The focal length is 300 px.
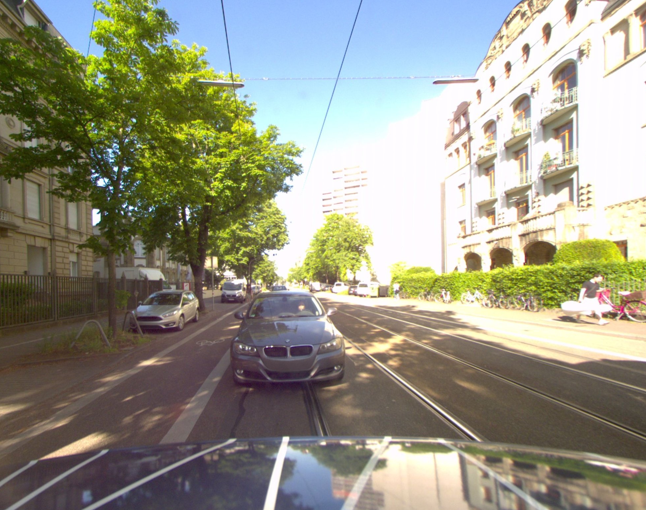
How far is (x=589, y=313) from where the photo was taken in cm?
1042

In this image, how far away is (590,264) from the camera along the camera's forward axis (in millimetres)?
12901

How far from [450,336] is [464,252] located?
19.2 metres

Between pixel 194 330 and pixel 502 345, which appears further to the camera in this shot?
pixel 194 330

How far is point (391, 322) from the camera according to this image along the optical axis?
500 inches

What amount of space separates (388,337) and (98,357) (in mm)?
7801

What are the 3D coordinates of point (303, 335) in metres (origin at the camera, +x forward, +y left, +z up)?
(4.61, 0.33, -1.27)

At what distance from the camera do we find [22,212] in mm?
15424

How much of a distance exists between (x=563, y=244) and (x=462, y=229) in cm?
1332

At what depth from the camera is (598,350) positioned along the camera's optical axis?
7783mm

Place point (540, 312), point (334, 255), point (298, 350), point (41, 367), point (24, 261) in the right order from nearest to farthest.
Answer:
point (298, 350) → point (41, 367) → point (540, 312) → point (24, 261) → point (334, 255)

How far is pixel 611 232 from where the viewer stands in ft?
59.1

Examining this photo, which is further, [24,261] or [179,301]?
[24,261]

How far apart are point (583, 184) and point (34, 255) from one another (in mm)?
32530

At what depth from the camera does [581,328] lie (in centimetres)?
1066

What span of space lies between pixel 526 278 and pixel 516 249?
23.3 feet

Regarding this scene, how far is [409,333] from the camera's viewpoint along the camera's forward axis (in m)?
9.92

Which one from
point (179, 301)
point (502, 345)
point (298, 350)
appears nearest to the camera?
point (298, 350)

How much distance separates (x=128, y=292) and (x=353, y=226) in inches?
1398

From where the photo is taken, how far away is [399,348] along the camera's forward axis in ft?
24.9

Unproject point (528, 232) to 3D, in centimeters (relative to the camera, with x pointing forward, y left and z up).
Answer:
(2051, -1243, 124)

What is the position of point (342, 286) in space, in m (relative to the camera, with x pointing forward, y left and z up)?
(49.24, -2.79, -5.25)

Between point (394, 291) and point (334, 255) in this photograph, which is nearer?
point (394, 291)
